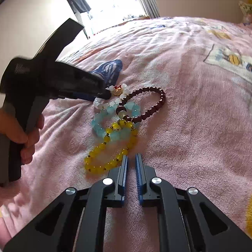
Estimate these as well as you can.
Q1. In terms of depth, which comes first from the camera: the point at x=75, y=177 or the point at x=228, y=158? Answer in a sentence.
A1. That's the point at x=228, y=158.

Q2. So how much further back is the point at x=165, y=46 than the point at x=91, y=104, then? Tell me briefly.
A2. Just about 3.6 centimetres.

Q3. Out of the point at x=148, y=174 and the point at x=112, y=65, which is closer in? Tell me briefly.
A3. the point at x=148, y=174

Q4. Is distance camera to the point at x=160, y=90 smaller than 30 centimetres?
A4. yep

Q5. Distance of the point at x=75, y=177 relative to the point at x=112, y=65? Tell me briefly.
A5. Around 25.2 centimetres.

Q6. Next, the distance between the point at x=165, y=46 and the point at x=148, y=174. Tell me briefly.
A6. About 29.3 centimetres.

